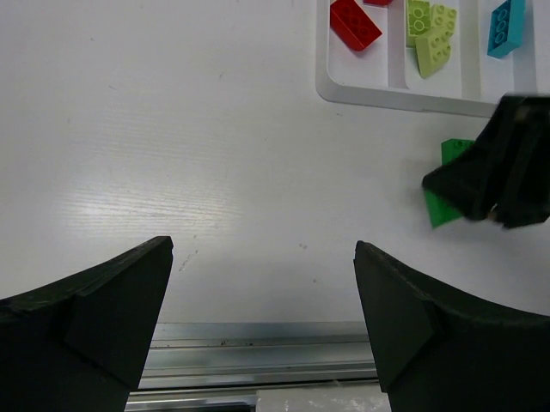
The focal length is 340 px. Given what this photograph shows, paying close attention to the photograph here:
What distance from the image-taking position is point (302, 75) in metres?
0.395

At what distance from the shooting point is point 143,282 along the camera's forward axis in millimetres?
118

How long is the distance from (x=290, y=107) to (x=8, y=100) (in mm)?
294

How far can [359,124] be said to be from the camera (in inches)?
15.80

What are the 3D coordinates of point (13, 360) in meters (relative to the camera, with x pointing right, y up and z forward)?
(-0.047, -0.027, 0.060)

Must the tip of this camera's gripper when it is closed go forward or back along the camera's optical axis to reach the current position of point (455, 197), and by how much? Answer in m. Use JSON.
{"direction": "forward", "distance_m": 0.139}

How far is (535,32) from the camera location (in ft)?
1.501

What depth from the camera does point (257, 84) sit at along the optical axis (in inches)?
15.14

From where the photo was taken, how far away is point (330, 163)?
390mm

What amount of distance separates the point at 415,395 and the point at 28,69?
434mm

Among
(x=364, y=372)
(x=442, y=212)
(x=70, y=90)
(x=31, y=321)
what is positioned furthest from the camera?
(x=364, y=372)

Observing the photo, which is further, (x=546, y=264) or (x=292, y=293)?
(x=546, y=264)

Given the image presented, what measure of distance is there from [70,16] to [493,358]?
45.7 cm

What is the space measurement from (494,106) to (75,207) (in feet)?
1.595

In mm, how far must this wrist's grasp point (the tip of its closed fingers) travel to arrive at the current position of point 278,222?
225

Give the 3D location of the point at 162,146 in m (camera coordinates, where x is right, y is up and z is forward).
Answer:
(-0.120, 0.067, 0.360)

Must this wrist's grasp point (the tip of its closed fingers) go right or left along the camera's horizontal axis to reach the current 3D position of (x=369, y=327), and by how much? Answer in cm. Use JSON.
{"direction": "right", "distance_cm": 4.1}

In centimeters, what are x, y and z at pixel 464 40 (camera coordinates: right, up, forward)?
(24.6, 21.9, 43.4)

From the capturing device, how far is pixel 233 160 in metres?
0.372

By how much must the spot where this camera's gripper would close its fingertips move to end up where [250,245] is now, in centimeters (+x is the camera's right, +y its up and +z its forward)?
(-2.1, -2.3, 21.7)

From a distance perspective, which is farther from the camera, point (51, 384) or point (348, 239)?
point (348, 239)

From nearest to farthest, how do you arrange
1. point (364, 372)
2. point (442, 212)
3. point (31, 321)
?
point (31, 321)
point (442, 212)
point (364, 372)

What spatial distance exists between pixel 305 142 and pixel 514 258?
30.3 centimetres

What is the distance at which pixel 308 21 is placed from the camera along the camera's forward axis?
40.2 cm

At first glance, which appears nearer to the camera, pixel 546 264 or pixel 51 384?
pixel 51 384

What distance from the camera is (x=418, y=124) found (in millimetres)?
415

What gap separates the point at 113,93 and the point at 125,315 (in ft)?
1.058
